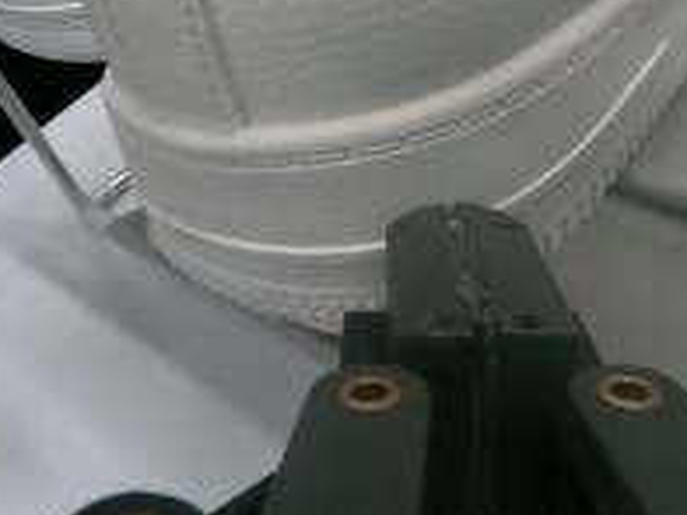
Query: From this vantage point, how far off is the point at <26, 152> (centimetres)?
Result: 55.6 cm
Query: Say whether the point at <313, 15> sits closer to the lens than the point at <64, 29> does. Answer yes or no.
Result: yes
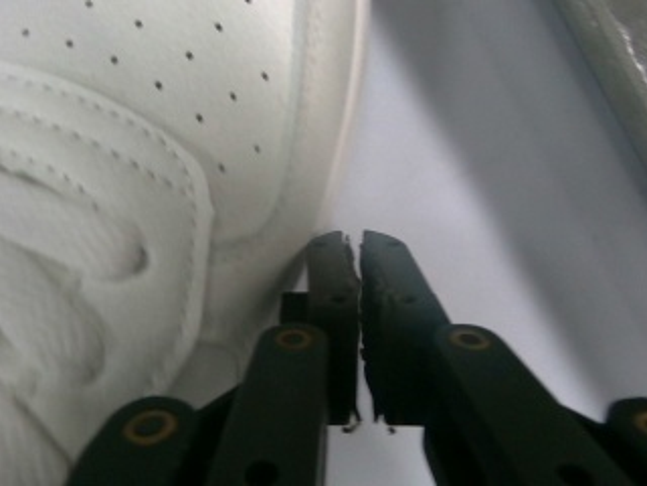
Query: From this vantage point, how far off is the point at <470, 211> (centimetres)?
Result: 13.4 cm
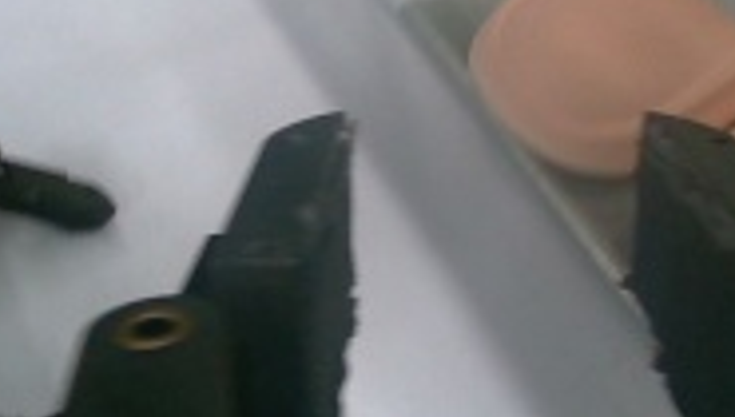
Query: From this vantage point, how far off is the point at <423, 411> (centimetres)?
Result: 28.1 cm
